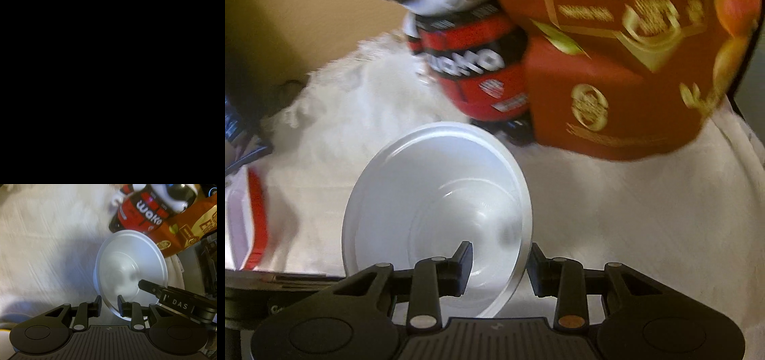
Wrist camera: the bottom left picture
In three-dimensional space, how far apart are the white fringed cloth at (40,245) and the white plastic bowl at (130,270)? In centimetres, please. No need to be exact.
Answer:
19 centimeters
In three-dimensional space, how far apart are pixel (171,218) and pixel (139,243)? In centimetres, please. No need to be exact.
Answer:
10 centimeters
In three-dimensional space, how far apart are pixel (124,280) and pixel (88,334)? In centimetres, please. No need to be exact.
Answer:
15 centimeters
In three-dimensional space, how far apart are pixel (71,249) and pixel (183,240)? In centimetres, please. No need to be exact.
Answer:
26 centimeters
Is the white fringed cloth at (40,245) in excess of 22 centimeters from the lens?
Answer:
nope
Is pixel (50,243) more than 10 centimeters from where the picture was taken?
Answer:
yep
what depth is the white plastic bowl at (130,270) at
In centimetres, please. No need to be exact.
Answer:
20 centimeters
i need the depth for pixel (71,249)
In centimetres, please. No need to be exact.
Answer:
19 centimeters
